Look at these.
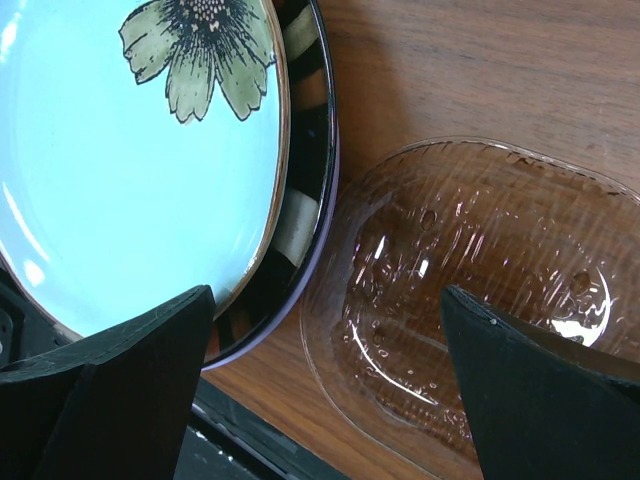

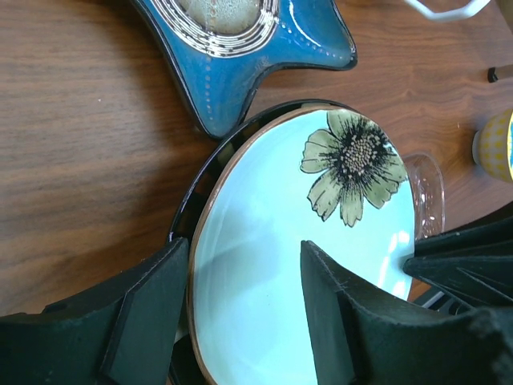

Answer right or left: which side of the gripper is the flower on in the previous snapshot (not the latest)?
Left
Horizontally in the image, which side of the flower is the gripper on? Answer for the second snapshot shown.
Left
